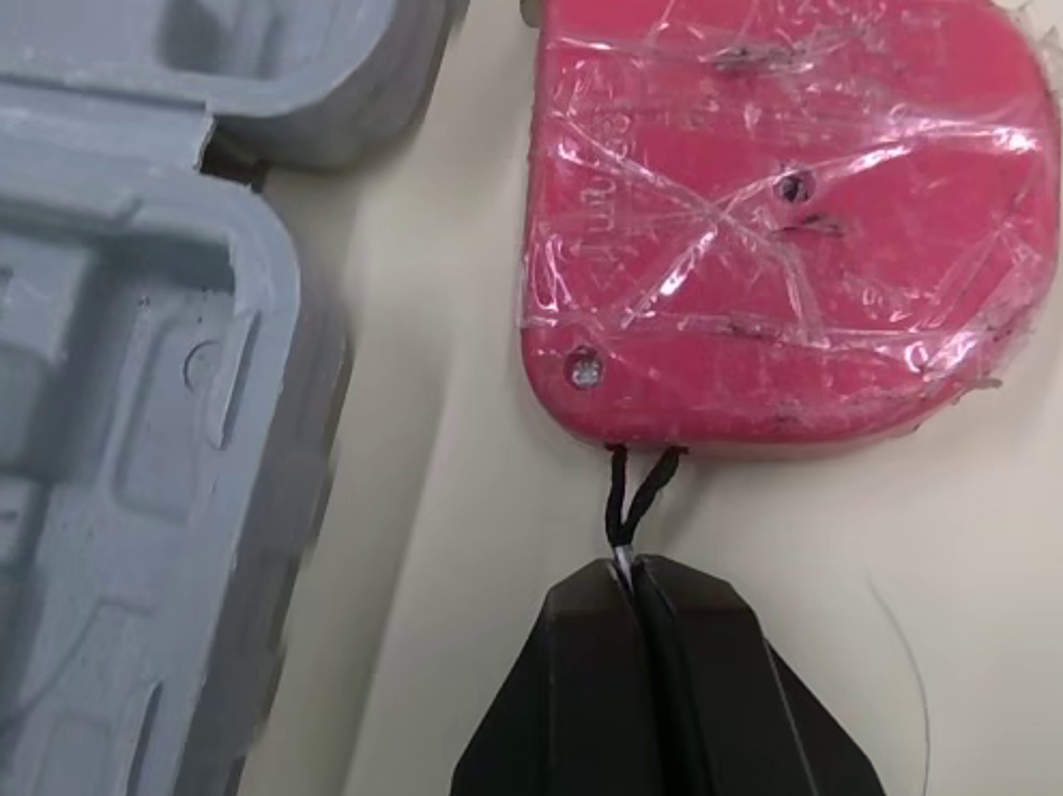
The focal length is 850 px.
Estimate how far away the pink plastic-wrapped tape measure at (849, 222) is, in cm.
9.2
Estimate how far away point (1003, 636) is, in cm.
10.1
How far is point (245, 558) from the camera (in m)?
0.092
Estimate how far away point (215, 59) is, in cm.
11.1
